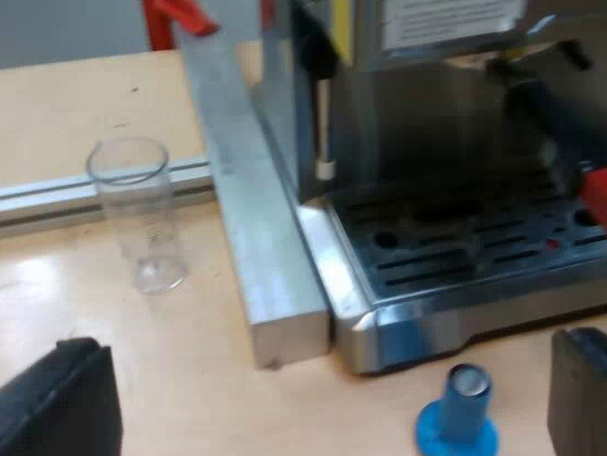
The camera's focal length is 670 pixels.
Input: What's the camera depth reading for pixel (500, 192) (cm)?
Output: I'd estimate 50.7 centimeters.
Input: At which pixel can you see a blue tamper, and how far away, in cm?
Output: (460, 418), 37.7 centimeters
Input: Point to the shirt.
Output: I can't find the shirt in this picture.
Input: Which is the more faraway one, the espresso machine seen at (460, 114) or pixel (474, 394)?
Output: I'd go with the espresso machine seen at (460, 114).
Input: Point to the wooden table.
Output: (50, 313)
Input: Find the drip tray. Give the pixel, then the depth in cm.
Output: (482, 247), 46.4 centimeters
